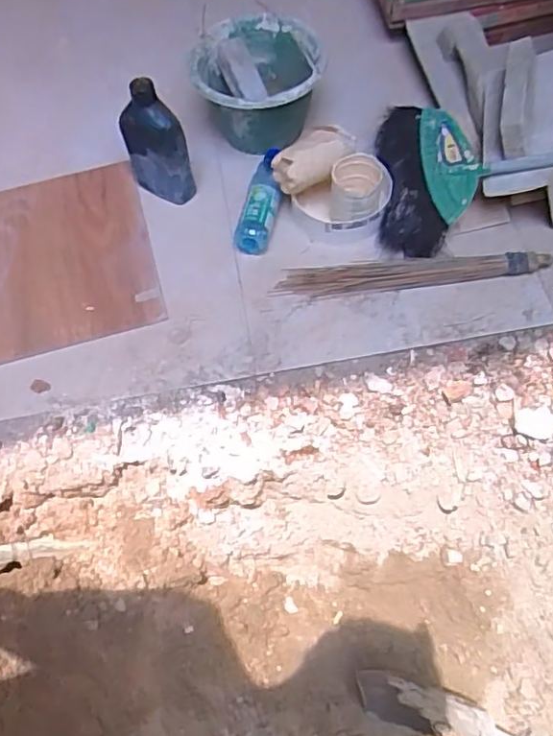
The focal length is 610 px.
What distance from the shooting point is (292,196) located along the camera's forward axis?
103.3cm

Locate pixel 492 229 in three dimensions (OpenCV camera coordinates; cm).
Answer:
(36.4, -23.3, 104.0)

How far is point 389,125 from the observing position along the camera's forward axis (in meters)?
1.079

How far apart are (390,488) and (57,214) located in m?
0.766

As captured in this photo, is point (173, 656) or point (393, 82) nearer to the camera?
point (173, 656)

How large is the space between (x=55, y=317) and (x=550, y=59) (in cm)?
89.0

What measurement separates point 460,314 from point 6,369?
732 millimetres

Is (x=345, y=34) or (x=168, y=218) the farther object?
(x=345, y=34)

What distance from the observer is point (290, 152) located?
3.309ft

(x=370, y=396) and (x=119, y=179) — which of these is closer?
(x=370, y=396)

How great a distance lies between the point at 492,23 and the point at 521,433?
83.2cm

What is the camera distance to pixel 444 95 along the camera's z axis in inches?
45.65

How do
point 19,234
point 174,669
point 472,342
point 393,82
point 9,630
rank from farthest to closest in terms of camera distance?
point 393,82 > point 19,234 > point 472,342 > point 174,669 > point 9,630

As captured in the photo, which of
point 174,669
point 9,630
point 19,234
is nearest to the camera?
point 9,630

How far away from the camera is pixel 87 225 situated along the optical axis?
110.5 cm

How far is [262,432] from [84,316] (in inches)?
14.31

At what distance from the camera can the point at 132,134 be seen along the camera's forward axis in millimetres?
1043

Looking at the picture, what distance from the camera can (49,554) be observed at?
2.823 ft

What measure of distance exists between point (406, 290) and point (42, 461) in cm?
62.4

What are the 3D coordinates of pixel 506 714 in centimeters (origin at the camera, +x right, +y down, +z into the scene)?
(29.2, 44.0, 77.7)

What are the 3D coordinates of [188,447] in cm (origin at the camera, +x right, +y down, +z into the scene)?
(-12.9, 11.7, 89.8)

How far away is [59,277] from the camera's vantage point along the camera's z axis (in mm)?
1046

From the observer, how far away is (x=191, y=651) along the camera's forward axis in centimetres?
86.0
